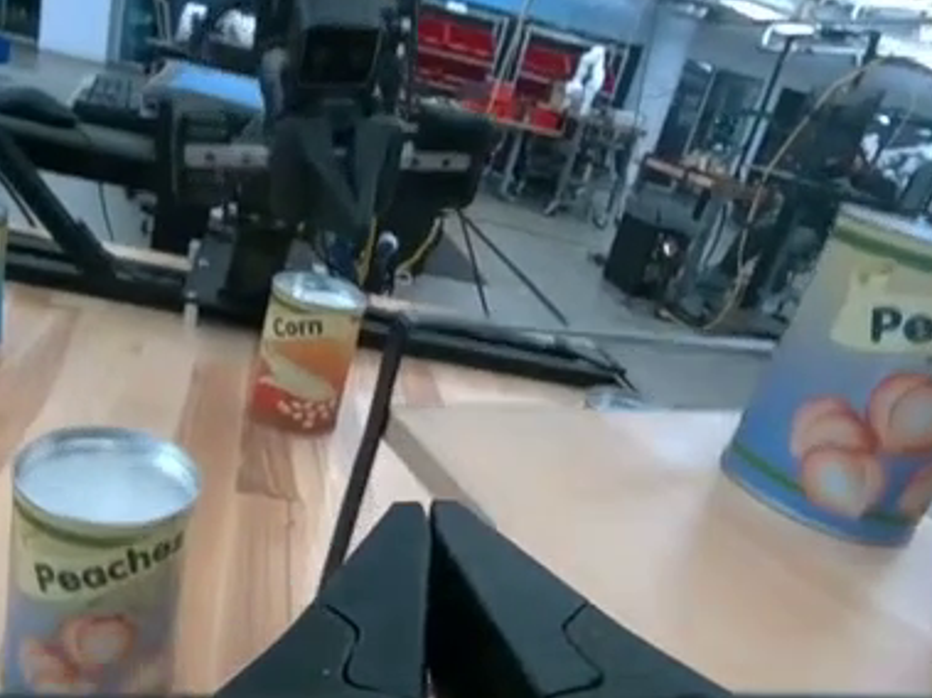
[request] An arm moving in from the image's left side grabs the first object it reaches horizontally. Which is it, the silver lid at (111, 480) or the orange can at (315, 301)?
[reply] the silver lid
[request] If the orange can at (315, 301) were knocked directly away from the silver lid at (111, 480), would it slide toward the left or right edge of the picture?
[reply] right
